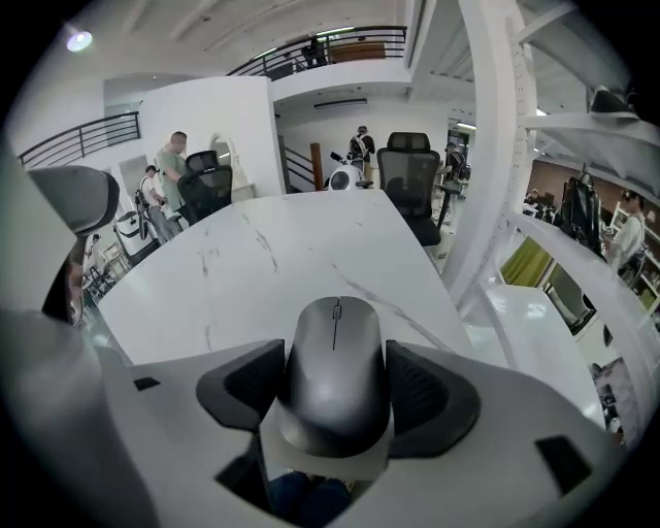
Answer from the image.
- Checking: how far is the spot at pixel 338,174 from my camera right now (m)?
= 1.22
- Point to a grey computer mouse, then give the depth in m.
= 337,370, 0.07 m
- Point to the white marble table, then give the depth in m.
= 278,258, 0.22 m
